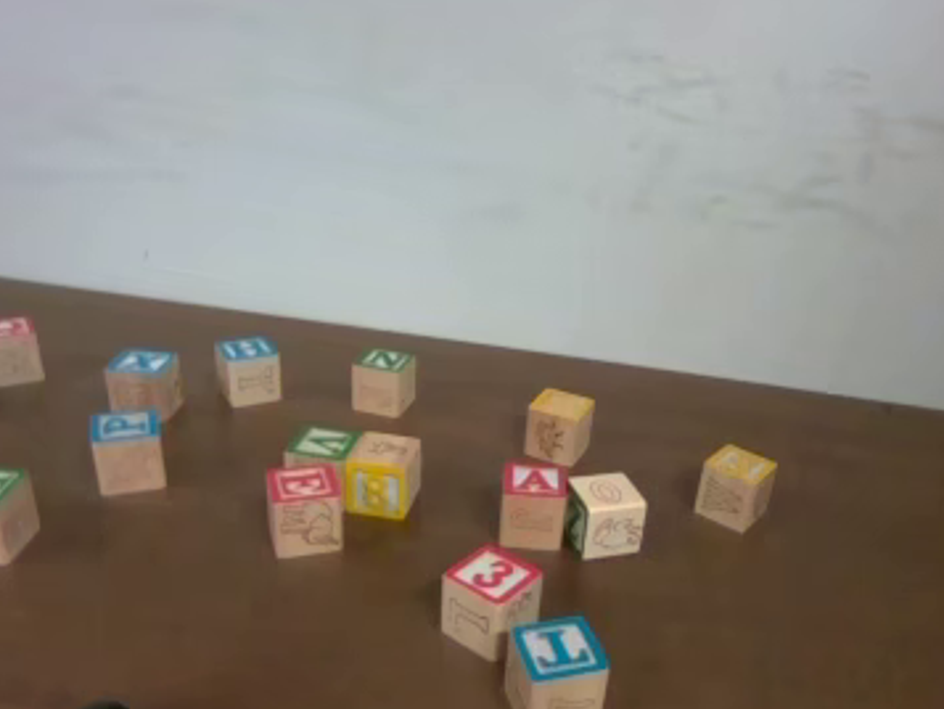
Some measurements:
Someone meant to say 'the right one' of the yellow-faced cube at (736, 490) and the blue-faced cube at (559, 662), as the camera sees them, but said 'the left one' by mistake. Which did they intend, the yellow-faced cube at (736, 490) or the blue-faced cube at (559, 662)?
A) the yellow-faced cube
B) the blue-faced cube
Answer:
A) the yellow-faced cube
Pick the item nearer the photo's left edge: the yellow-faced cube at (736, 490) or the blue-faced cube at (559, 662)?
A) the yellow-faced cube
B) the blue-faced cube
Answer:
B) the blue-faced cube
